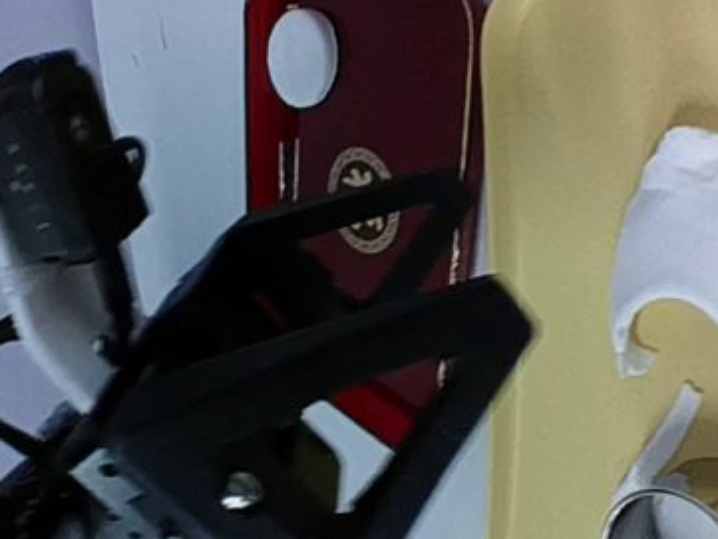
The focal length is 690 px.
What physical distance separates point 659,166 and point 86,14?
60.2cm

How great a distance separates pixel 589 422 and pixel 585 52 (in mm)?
150

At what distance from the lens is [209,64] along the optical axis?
453 millimetres

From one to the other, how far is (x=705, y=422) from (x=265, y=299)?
6.64 inches

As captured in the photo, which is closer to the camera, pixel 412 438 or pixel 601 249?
pixel 412 438

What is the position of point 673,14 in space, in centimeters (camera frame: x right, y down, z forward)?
(10.7, -8.7, 20.7)

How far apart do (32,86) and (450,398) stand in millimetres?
120

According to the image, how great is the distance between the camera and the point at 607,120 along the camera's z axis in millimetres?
239

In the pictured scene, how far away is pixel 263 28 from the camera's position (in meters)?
0.375

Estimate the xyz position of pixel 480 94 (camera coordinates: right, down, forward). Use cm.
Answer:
(5.0, -7.3, 27.5)

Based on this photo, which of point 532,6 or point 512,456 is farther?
point 512,456

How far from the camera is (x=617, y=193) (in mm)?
243

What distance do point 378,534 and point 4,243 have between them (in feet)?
0.384

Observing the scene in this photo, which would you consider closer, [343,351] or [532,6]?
[343,351]

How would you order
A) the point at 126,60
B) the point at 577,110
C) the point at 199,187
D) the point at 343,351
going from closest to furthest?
the point at 343,351 < the point at 577,110 < the point at 199,187 < the point at 126,60

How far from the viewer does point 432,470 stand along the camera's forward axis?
13.5cm

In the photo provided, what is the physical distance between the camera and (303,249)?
0.769ft

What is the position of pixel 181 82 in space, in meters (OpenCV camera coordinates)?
(-0.131, -0.142, 0.491)

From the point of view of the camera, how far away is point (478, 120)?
0.281 meters

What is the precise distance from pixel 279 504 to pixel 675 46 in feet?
0.630

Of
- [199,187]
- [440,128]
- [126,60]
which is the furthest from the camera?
[126,60]

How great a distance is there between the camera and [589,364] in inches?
10.63

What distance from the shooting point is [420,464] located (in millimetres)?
135
